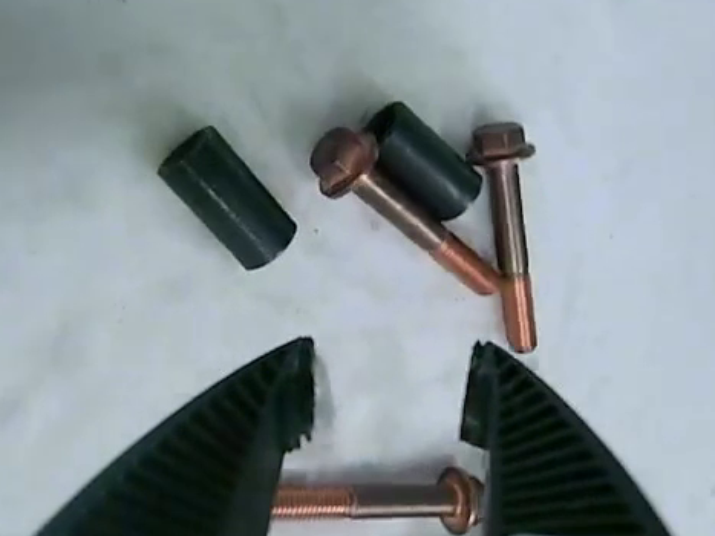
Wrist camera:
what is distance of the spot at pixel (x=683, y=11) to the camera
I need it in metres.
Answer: 0.247
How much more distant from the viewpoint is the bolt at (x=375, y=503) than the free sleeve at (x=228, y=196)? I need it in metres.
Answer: 0.047
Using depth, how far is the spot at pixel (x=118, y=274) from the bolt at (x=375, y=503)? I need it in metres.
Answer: 0.104
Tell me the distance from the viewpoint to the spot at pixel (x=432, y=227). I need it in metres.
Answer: 0.200
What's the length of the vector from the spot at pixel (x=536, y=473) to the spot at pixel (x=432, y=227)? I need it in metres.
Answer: 0.113
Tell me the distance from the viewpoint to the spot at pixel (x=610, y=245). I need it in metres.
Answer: 0.255
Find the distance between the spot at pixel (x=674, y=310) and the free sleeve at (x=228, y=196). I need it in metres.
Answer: 0.198
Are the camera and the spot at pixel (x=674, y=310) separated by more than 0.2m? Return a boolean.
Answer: True
